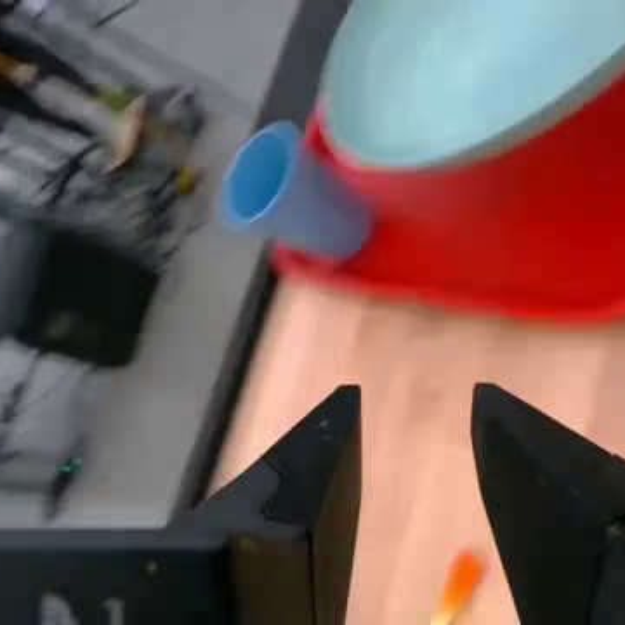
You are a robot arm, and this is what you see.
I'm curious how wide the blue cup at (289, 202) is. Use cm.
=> 7 centimetres
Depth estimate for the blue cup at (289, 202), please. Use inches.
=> 15 inches
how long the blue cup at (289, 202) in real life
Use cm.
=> 11 centimetres
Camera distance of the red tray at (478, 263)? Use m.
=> 0.38 metres
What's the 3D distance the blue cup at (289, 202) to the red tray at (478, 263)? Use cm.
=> 13 centimetres
